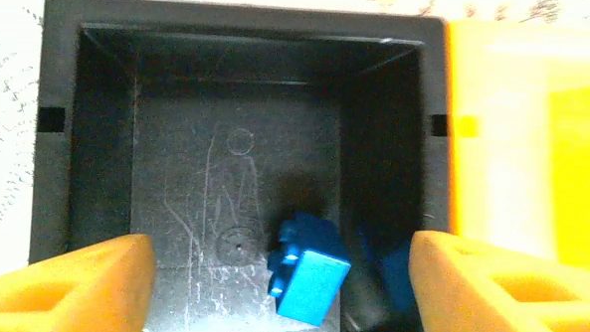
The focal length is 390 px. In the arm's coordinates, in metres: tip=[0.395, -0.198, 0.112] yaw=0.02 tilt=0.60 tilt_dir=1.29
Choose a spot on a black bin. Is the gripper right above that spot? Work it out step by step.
Black bin: at (197, 122)
Where the gripper would land: (244, 205)
Offset right in the image ≈ -0.022 m
Offset up in the image ≈ 0.039 m
Image right, in the arm's axes = (cos(yaw), sin(yaw)) = (cos(0.02), sin(0.02)) = (1.000, 0.020)
Image up, in the arm's axes = (-sin(yaw), cos(yaw)) = (-0.020, 1.000)
Move = offset right × image right + offset up × image up = -0.022 × (1.000, 0.020) + 0.039 × (-0.020, 1.000) = (-0.023, 0.039) m
Target = tip + move = (0.395, -0.198) + (-0.023, 0.039) = (0.372, -0.159) m
Distance to move = √((-0.023)² + 0.039²) = 0.045 m
Lined up (within 0.02 m)? 0.045 ≥ 0.02, so no
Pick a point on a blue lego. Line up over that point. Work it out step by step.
Blue lego: at (309, 266)
Where the gripper would land: (244, 205)
Offset right in the image ≈ 0.021 m
Offset up in the image ≈ -0.019 m
Image right, in the arm's axes = (cos(yaw), sin(yaw)) = (cos(0.02), sin(0.02)) = (1.000, 0.020)
Image up, in the arm's axes = (-sin(yaw), cos(yaw)) = (-0.020, 1.000)
Move = offset right × image right + offset up × image up = 0.021 × (1.000, 0.020) + (-0.019) × (-0.020, 1.000) = (0.021, -0.019) m
Target = tip + move = (0.395, -0.198) + (0.021, -0.019) = (0.416, -0.217) m
Distance to move = √(0.021² + (-0.019)²) = 0.028 m
Already lined up (within 0.02 m)? 0.028 ≥ 0.02, so no
